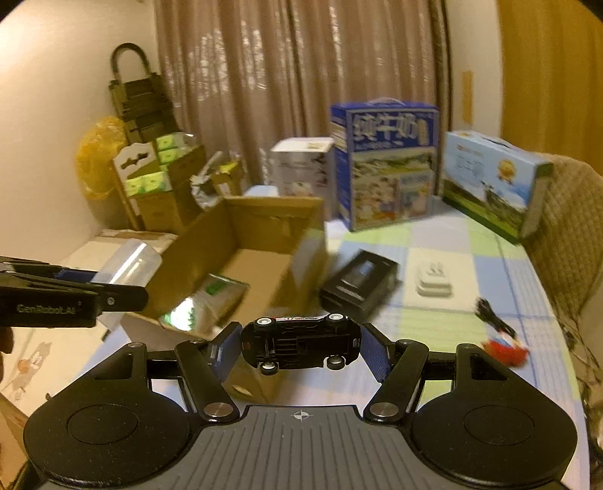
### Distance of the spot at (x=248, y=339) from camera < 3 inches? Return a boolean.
false

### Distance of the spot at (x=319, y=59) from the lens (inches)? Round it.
49 inches.

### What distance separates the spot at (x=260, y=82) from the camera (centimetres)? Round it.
Close to 138 centimetres.

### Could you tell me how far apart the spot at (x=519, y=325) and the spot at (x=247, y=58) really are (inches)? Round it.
Around 69 inches.

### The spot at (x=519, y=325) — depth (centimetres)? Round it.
Roughly 35 centimetres.

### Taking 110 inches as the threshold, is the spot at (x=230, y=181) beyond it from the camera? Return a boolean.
false

